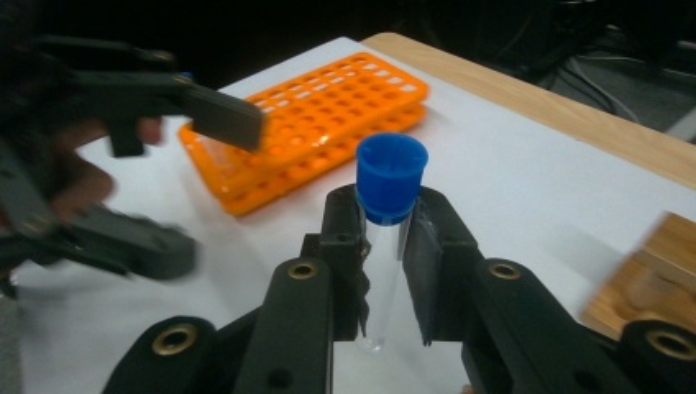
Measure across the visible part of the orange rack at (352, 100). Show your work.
Actual span ~ 24.0 cm
Edges: (202, 175), (418, 79)
Apparent span = sqrt((418 - 202)**2 + (175 - 79)**2) = 236 px
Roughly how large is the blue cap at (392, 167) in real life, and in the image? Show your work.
Actual span ~ 2.0 cm
Edges: (392, 133), (392, 224)
Apparent span = 224 - 133 = 91 px
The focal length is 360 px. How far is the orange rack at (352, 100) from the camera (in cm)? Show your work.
Distance from the camera = focal length * actual span / apparent span = 360 * 24.0 / 236 = 36.6 cm
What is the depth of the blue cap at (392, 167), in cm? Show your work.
Distance from the camera = focal length * actual span / apparent span = 360 * 2.0 / 91 = 7.9 cm
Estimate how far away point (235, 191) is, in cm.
30.1
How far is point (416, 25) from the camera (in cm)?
149.9
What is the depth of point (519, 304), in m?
0.059
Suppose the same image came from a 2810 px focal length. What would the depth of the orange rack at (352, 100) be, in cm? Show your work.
Distance from the camera = focal length * actual span / apparent span = 2810 * 24.0 / 236 = 285.8 cm
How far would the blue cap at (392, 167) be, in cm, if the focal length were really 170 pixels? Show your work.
Distance from the camera = focal length * actual span / apparent span = 170 * 2.0 / 91 = 3.7 cm
